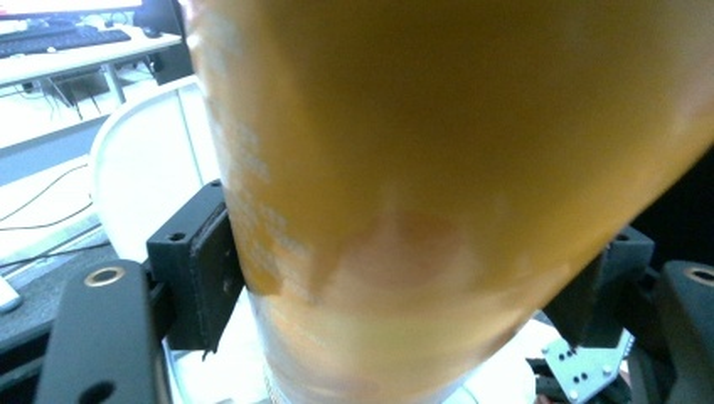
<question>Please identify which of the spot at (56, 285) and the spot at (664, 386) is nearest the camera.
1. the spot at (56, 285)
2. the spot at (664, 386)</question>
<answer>2. the spot at (664, 386)</answer>
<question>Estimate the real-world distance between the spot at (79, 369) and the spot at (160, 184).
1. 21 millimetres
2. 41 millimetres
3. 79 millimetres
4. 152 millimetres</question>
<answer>4. 152 millimetres</answer>
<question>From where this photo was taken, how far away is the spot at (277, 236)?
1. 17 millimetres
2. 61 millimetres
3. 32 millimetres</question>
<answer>2. 61 millimetres</answer>
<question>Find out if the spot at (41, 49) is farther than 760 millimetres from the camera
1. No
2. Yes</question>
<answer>2. Yes</answer>
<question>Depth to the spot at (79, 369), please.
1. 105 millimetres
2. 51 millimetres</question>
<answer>2. 51 millimetres</answer>
